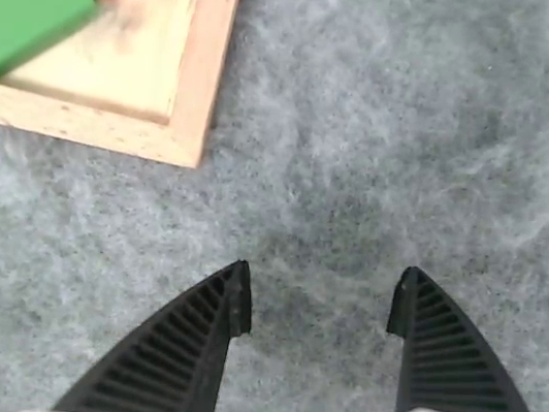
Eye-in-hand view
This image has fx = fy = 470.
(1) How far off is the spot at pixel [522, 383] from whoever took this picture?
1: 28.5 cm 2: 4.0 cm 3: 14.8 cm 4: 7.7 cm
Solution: 3: 14.8 cm
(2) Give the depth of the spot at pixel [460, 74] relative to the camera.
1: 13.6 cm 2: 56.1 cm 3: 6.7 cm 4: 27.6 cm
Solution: 1: 13.6 cm
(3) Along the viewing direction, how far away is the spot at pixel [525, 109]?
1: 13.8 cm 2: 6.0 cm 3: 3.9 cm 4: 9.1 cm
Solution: 1: 13.8 cm
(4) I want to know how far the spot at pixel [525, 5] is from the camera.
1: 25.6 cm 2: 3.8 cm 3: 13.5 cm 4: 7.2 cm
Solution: 3: 13.5 cm
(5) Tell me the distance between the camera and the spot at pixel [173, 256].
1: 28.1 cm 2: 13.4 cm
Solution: 2: 13.4 cm
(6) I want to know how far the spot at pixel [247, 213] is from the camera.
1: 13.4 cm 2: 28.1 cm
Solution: 1: 13.4 cm
